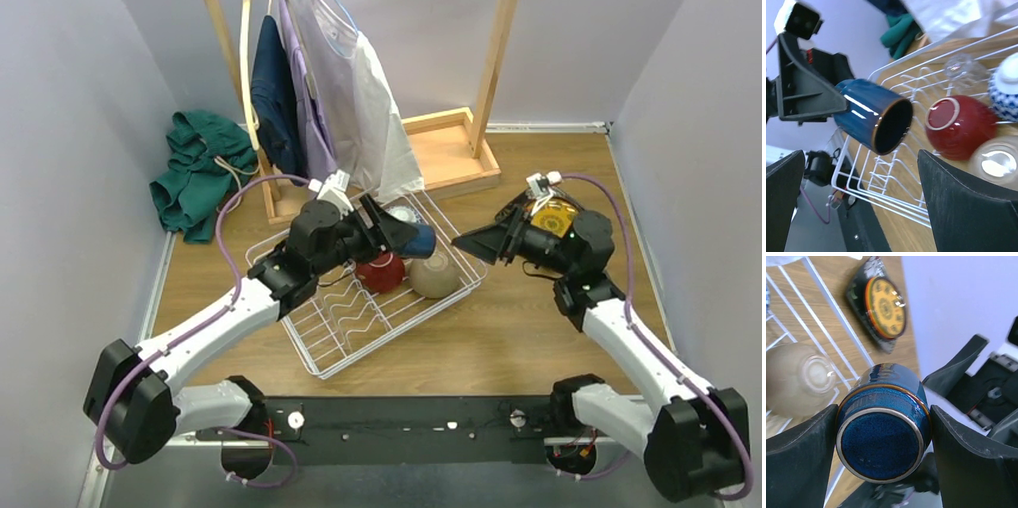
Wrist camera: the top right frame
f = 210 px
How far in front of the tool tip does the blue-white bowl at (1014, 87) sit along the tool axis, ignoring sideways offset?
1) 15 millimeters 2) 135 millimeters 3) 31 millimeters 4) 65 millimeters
2)

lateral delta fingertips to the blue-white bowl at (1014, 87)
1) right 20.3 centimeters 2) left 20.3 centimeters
1)

